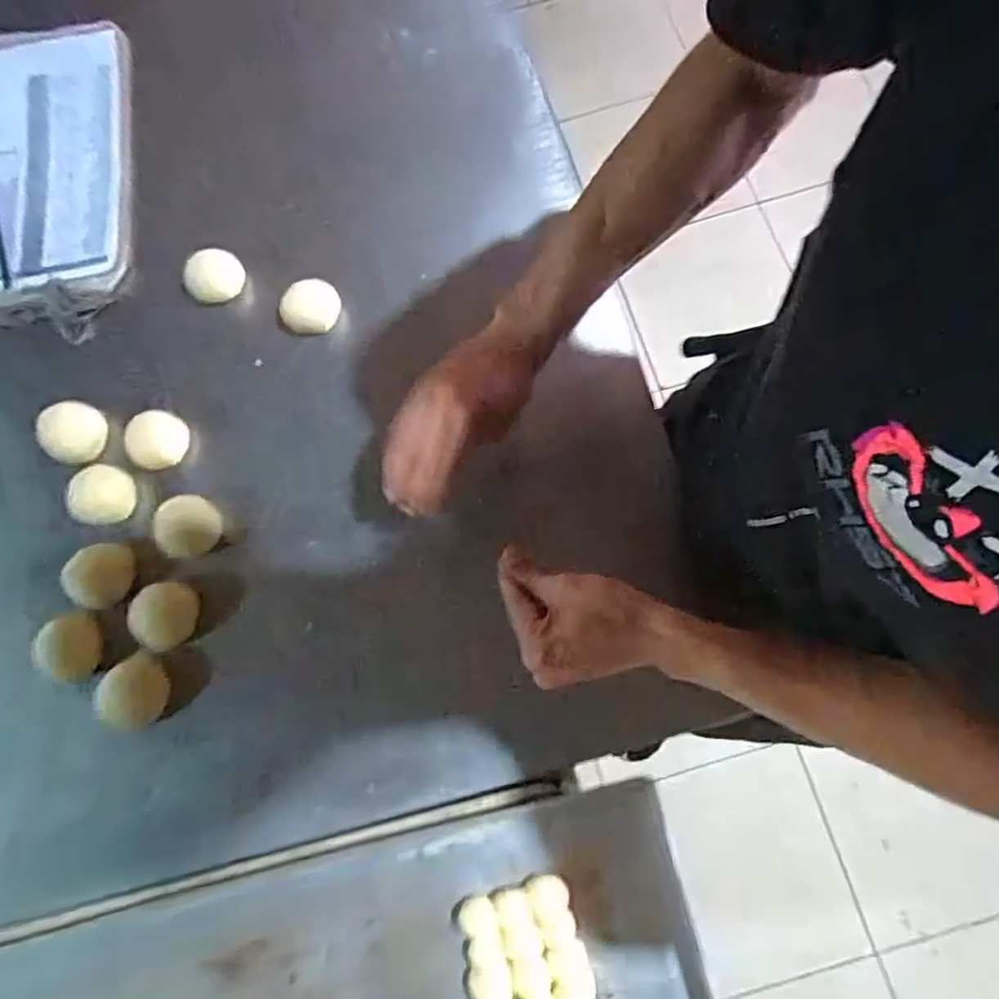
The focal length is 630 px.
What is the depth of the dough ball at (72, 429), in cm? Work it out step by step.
Endpoints: (35, 433), (109, 433)
Real span ≈ 6.7 cm
Apparent span = 109 − 35 = 74 px
Depth = focal length × real span ÷ apparent span = 630 × 6.7 ÷ 74 = 57.0 cm
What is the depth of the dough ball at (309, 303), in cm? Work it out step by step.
Endpoints: (278, 307), (342, 307)
Real span ≈ 6.2 cm
Apparent span = 342 − 278 = 64 px
Depth = focal length × real span ÷ apparent span = 630 × 6.2 ÷ 64 = 61.0 cm
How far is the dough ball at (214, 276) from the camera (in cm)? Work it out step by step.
Endpoints: (182, 276), (246, 276)
Real span ≈ 6.3 cm
Apparent span = 246 − 182 = 64 px
Depth = focal length × real span ÷ apparent span = 630 × 6.3 ÷ 64 = 62.0 cm
